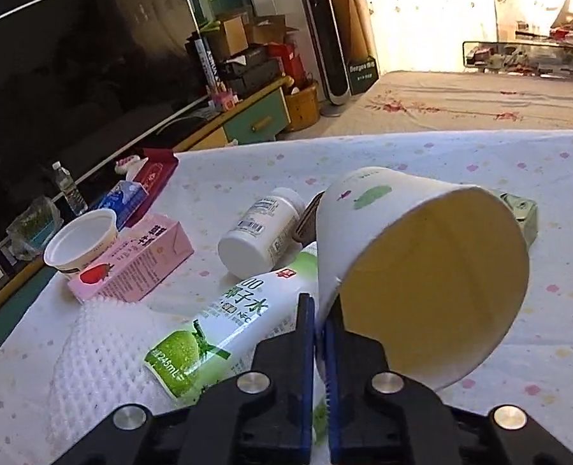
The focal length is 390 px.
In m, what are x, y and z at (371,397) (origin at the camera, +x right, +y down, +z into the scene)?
(0.017, 0.034, 0.074)

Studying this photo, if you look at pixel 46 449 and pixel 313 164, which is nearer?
pixel 46 449

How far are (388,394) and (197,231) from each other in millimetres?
361

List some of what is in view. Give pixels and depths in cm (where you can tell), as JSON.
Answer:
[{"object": "bottle", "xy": [225, 321], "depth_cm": 23.1}, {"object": "paper cup", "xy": [421, 264]}, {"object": "white tub", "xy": [81, 242]}, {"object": "pink carton", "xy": [135, 268], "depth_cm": 34.0}, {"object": "white jar", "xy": [262, 227], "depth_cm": 31.6}]

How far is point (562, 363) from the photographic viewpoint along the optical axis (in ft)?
0.615

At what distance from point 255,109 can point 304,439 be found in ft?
6.839

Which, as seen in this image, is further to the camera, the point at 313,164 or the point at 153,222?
the point at 313,164

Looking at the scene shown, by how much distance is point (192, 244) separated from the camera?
1.308 feet

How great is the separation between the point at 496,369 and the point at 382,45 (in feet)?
9.421

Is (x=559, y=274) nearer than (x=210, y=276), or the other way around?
(x=559, y=274)

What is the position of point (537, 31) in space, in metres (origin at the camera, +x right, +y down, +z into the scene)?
(1.643, -1.318, 1.945)

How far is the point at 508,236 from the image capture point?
0.399 feet

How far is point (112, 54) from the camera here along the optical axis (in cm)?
162.0

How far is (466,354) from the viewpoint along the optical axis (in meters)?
0.138

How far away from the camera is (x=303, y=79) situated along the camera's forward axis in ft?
7.846

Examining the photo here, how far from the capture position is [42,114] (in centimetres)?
142.1

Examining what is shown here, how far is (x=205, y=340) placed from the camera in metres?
0.222

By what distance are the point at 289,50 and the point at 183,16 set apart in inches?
27.26
